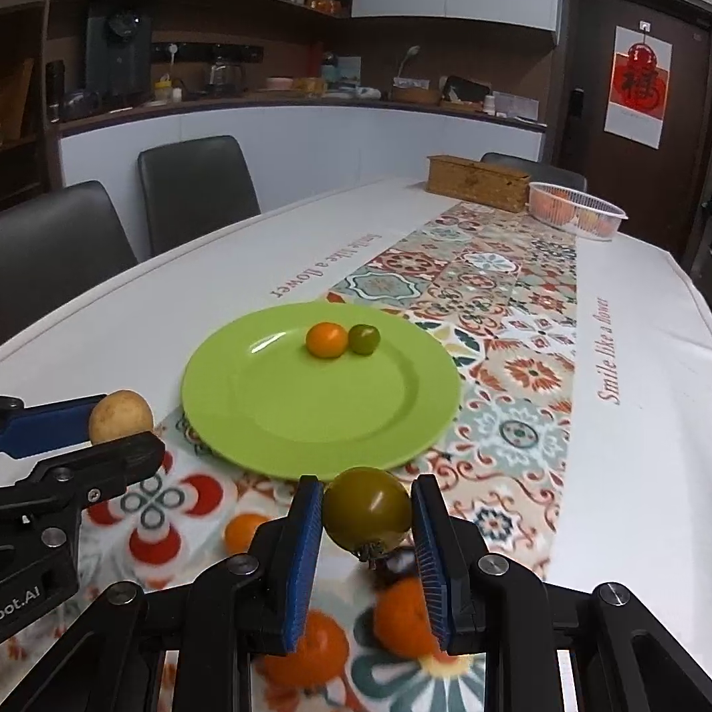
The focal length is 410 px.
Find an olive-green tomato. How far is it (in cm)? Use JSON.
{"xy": [368, 509], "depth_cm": 10.8}
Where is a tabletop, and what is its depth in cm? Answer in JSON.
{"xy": [669, 450], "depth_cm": 29.3}
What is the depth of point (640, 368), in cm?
39.8
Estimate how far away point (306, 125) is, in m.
1.427
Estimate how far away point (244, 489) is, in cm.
24.9
